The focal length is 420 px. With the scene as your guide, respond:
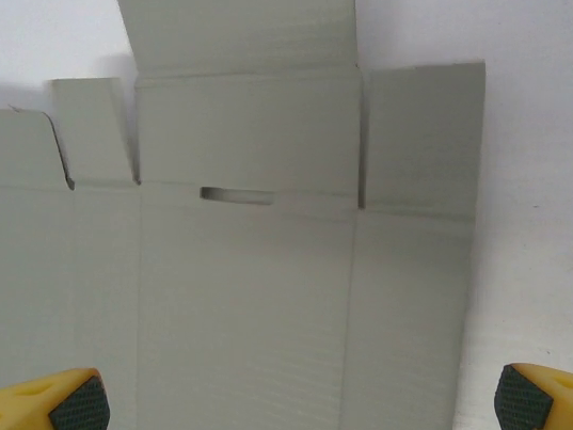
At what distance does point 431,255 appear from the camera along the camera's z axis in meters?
0.144

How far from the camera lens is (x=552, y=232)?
0.128 m

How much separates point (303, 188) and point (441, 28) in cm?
7.5

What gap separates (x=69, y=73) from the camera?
22.4cm

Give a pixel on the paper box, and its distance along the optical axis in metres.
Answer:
[243, 292], 0.176 metres

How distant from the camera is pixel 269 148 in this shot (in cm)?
17.2

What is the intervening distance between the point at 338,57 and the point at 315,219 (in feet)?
0.204

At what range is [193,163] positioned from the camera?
0.188m

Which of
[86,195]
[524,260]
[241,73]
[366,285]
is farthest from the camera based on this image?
[86,195]

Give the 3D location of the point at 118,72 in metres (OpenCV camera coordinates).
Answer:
(-0.083, -0.070, 0.209)

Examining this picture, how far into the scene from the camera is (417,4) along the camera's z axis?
0.149 meters

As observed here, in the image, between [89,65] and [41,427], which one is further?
[89,65]

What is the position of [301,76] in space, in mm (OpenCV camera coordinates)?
(6, -55, 166)

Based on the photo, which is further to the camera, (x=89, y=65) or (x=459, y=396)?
(x=89, y=65)

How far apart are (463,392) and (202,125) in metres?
0.148

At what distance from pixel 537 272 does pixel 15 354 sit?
0.267m

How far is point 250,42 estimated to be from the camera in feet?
0.571

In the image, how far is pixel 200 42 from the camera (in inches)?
7.29
